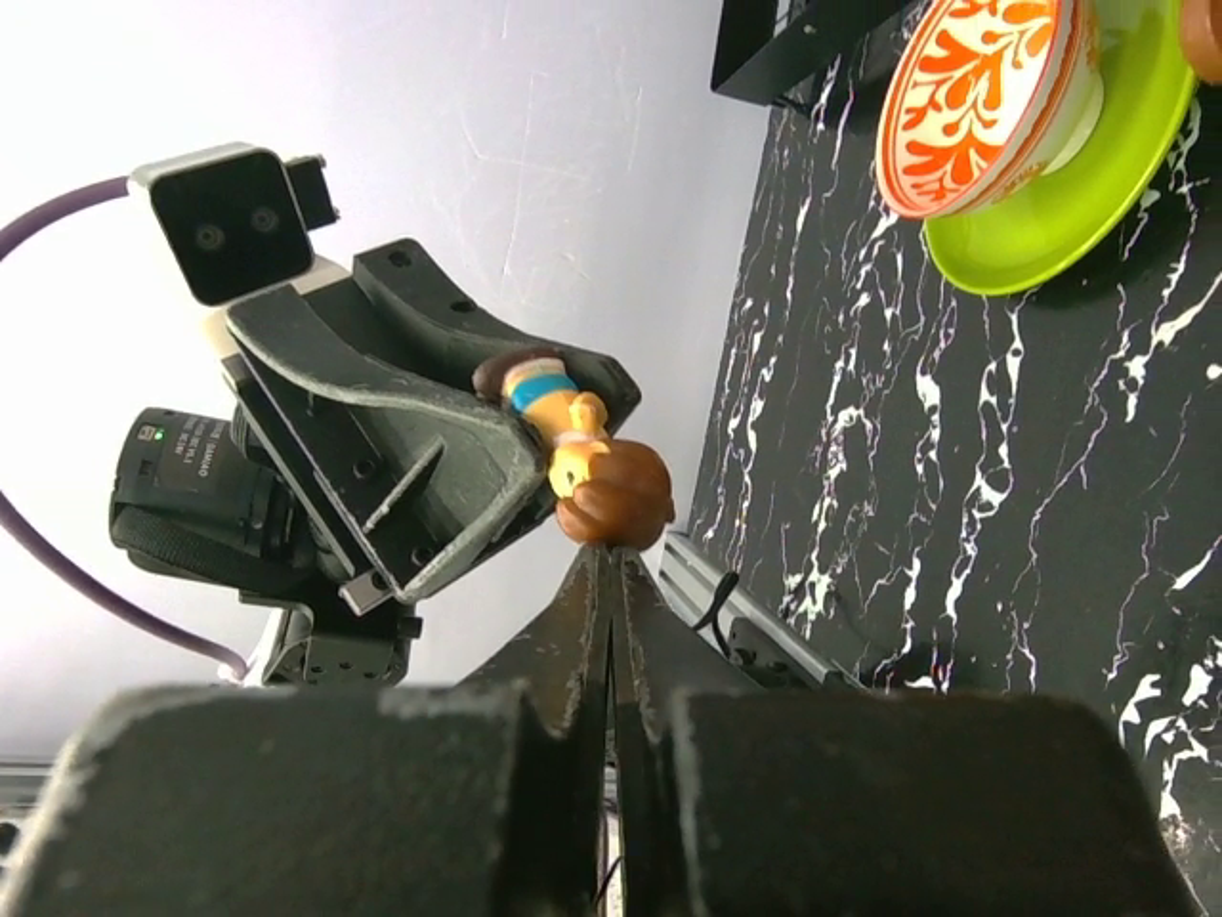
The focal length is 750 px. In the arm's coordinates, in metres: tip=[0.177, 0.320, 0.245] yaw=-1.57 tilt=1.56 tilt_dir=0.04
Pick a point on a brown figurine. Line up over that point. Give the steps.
Brown figurine: at (608, 482)
Going straight down, the gripper lands: right of the picture
Gap right in the picture ≈ 0.014 m (measured in the arm's xy plane; from this camera angle, the point appears left of the landing spot)
Gap up in the picture ≈ 0.010 m
Picture right, in the arm's axes = (cos(yaw), sin(yaw)) = (cos(-1.57), sin(-1.57)) = (0.001, -1.000)
Picture up, in the arm's axes = (-sin(yaw), cos(yaw)) = (1.000, 0.001)
Move = gap right * picture right + gap up * picture up = 0.014 * (0.001, -1.000) + 0.010 * (1.000, 0.001) = (0.010, -0.014) m
Target = tip + move = (0.177, 0.320) + (0.010, -0.014) = (0.187, 0.306) m
Length of the move = sqrt(0.010^2 + (-0.014)^2) = 0.017 m
Lined up to begin with (within 0.02 m)? 0.017 < 0.02, so yes
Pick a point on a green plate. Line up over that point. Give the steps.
Green plate: at (1007, 247)
Going straight down, the gripper lands: right of the picture
Gap right in the picture ≈ -0.035 m
Gap up in the picture ≈ 0.228 m
Picture right, in the arm's axes = (cos(yaw), sin(yaw)) = (cos(-1.57), sin(-1.57)) = (0.001, -1.000)
Picture up, in the arm's axes = (-sin(yaw), cos(yaw)) = (1.000, 0.001)
Move = gap right * picture right + gap up * picture up = -0.035 * (0.001, -1.000) + 0.228 * (1.000, 0.001) = (0.228, 0.035) m
Target = tip + move = (0.177, 0.320) + (0.228, 0.035) = (0.405, 0.355) m
Length of the move = sqrt(0.228^2 + 0.035^2) = 0.231 m
Lined up to begin with (within 0.02 m)? 0.231 >= 0.02, so no
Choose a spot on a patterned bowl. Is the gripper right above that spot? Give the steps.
Patterned bowl: at (995, 96)
Going straight down, the gripper lands: right of the picture
Gap right in the picture ≈ 0.007 m (measured in the arm's xy plane; from this camera angle, the point appears left of the landing spot)
Gap up in the picture ≈ 0.289 m
Picture right, in the arm's axes = (cos(yaw), sin(yaw)) = (cos(-1.57), sin(-1.57)) = (0.001, -1.000)
Picture up, in the arm's axes = (-sin(yaw), cos(yaw)) = (1.000, 0.001)
Move = gap right * picture right + gap up * picture up = 0.007 * (0.001, -1.000) + 0.289 * (1.000, 0.001) = (0.289, -0.007) m
Target = tip + move = (0.177, 0.320) + (0.289, -0.007) = (0.466, 0.313) m
Length of the move = sqrt(0.289^2 + (-0.007)^2) = 0.289 m
Lined up (within 0.02 m)? 0.289 >= 0.02, so no
